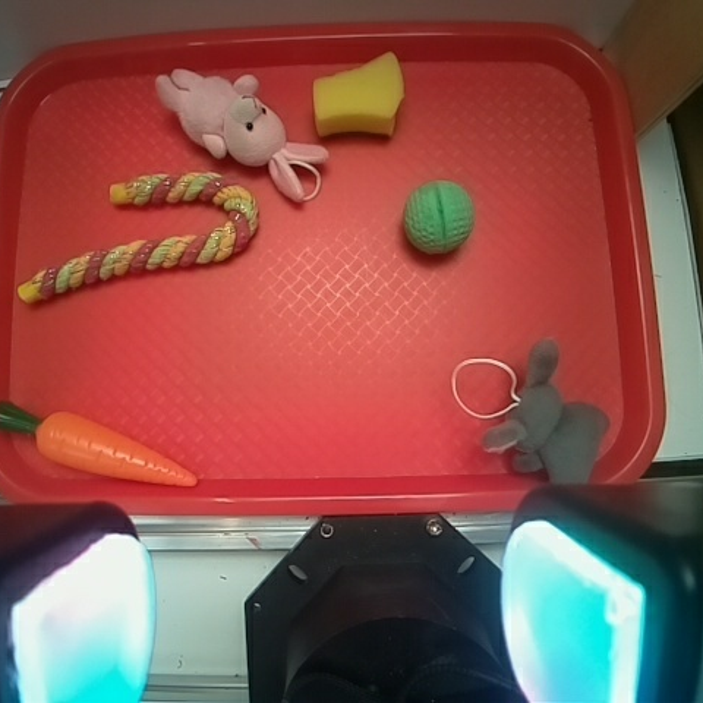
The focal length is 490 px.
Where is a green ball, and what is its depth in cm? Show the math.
Location: (438, 217)
Endpoints: (438, 180), (438, 254)
Span in the image = 254 - 180 = 74 px
Real span ~ 4.2 cm
Depth = focal length * real span / span in the image = 490 * 4.2 / 74 = 27.8 cm
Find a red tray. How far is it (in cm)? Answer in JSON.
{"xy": [306, 426], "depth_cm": 29.4}
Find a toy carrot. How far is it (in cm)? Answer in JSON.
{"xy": [100, 448], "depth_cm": 28.1}
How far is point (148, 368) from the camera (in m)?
0.302
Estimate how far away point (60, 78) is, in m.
0.319
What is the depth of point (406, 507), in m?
0.275
